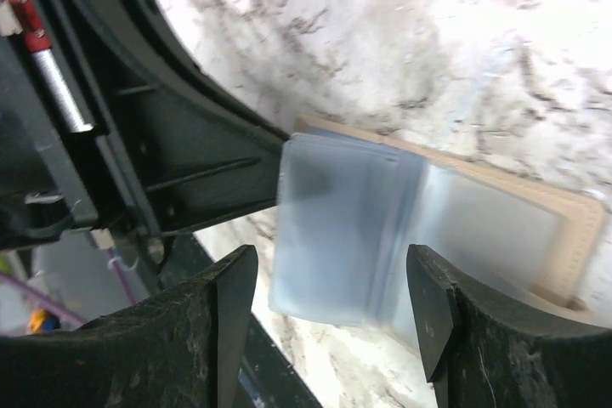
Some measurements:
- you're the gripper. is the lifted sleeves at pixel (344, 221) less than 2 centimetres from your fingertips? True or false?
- False
